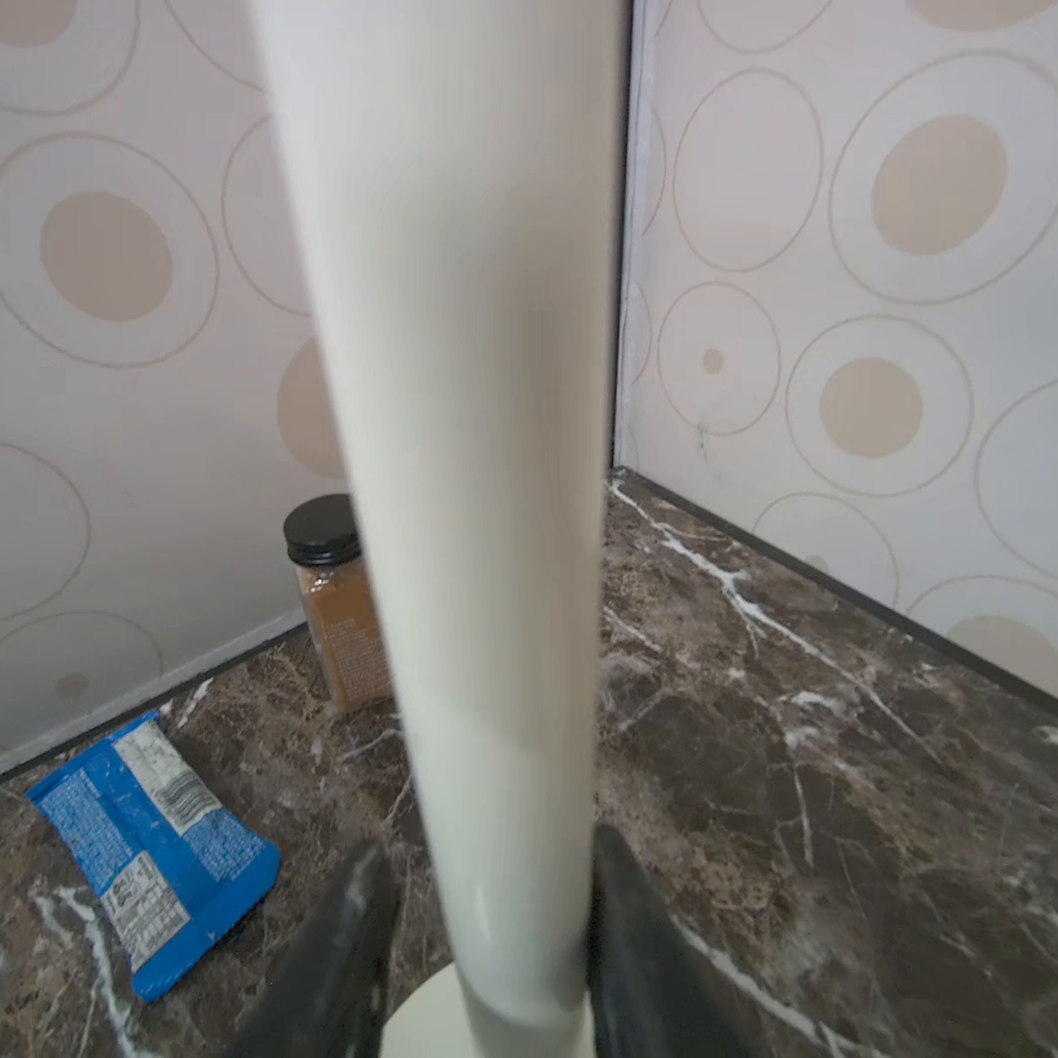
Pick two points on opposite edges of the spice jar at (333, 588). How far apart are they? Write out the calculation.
True span ≈ 10.7 cm
Edges: (312, 500), (361, 704)
Apparent span = √((361 − 312)² + (704 − 500)²) = 210 px
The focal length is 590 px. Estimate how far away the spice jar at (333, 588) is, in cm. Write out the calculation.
Distance = focal length × true span ÷ apparent span = 590 × 10.7 ÷ 210 = 30.1 cm
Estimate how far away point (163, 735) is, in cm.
31.2
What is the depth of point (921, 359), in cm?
32.7
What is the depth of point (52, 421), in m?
0.321
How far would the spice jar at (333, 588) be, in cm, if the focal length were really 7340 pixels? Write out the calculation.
Distance = focal length × true span ÷ apparent span = 7340 × 10.7 ÷ 210 = 374.0 cm
